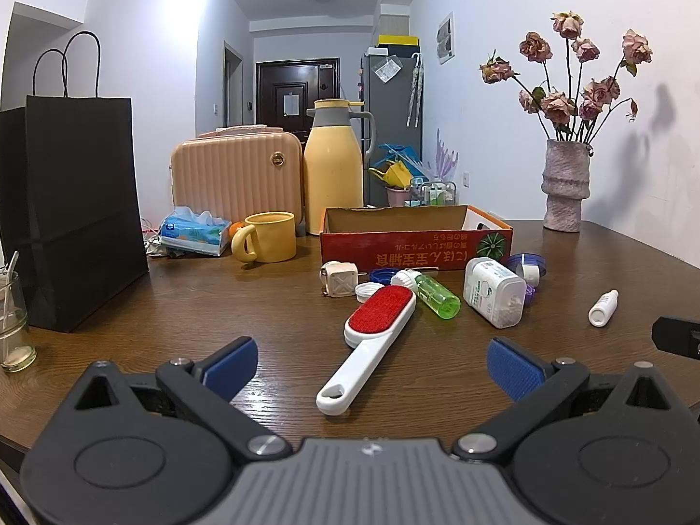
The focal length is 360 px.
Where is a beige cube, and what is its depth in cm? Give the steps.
Pixel: (340, 280)
Endpoints: (320, 279), (358, 279)
Span in pixels = 358 - 320 = 38 px
Physical span ~ 5.4 cm
Depth = focal length * physical span / span in pixels = 360 * 5.4 / 38 = 51.2 cm
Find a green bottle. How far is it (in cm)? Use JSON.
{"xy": [435, 296], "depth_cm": 45.0}
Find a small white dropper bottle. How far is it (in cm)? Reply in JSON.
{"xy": [603, 308], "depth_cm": 39.1}
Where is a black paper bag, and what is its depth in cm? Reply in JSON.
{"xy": [81, 214], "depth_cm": 40.0}
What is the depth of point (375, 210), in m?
0.790
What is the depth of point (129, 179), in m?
0.524
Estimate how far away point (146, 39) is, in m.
2.284
